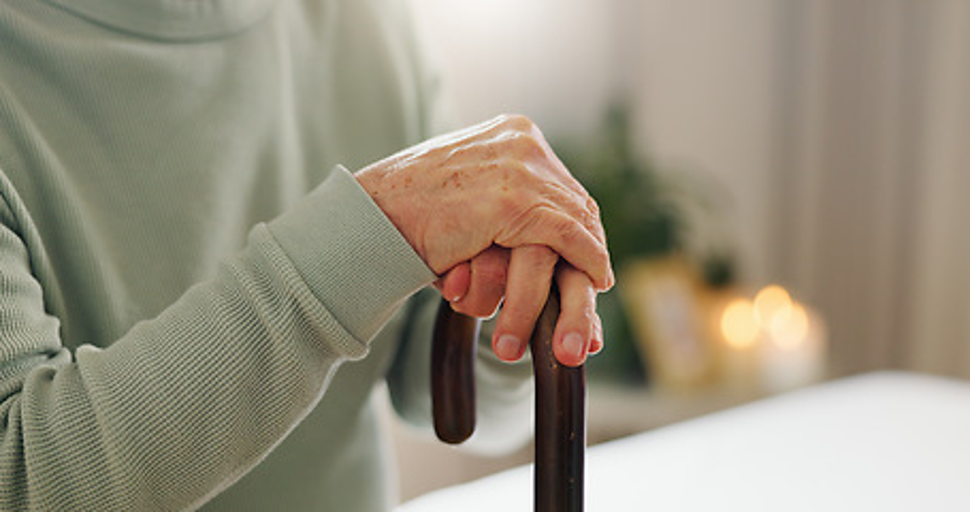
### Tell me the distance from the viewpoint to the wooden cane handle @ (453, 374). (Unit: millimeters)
774 mm.

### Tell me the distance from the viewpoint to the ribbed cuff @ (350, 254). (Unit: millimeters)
688 mm.

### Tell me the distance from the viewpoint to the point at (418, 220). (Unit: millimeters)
702 mm.

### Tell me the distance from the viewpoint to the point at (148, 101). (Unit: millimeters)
841 mm.

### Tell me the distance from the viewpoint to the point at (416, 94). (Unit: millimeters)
1029 mm.

